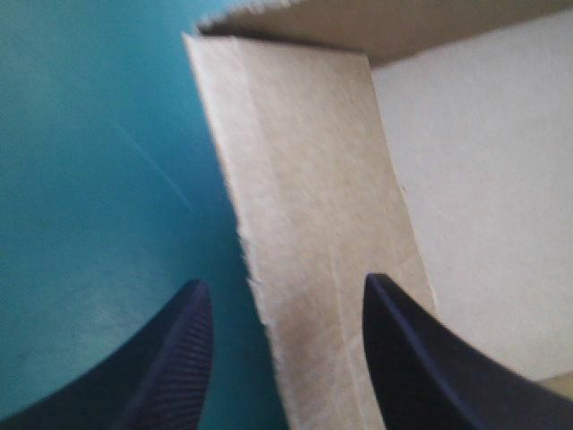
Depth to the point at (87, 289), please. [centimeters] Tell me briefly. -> That's 25.0cm.
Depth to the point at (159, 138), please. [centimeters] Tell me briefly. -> That's 24.6cm.
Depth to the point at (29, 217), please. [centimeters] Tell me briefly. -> That's 25.1cm.
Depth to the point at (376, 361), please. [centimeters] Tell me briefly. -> That's 10.6cm.
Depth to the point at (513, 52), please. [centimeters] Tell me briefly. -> That's 23.6cm.
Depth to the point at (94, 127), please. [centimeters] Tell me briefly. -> That's 24.7cm.
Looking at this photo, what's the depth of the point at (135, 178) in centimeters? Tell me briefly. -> Approximately 24.7cm.
